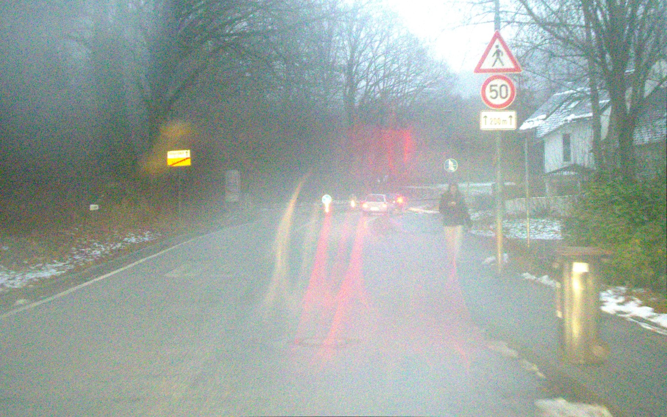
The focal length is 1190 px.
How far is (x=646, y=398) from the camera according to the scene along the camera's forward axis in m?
8.25

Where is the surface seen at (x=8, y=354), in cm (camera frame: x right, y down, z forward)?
(-308, 142, 1135)

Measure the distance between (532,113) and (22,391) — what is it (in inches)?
489

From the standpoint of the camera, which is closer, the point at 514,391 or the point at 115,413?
the point at 115,413

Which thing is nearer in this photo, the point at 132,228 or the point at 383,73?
the point at 383,73

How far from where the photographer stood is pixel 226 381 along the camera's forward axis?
9868mm

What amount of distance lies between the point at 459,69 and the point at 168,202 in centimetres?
2604

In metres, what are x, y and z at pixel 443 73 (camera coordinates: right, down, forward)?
(1.90, -2.19, 20.11)

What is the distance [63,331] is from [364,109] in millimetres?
8110

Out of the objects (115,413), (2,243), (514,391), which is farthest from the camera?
(2,243)

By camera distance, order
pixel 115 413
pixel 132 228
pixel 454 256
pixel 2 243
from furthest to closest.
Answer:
pixel 132 228, pixel 2 243, pixel 454 256, pixel 115 413

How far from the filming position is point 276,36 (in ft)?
145

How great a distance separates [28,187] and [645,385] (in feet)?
72.4

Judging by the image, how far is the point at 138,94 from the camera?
44309mm

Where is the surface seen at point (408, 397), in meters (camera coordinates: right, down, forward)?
(0.59, 1.48, 9.14)

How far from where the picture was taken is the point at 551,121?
19899 millimetres

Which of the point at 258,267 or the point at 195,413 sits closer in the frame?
the point at 195,413

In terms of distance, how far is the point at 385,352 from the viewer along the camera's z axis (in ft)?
38.3

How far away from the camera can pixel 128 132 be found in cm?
4237

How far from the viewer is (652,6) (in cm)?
2443

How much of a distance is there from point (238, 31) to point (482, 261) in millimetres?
25244

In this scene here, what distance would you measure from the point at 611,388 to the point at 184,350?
183 inches

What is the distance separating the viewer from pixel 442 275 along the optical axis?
20414mm
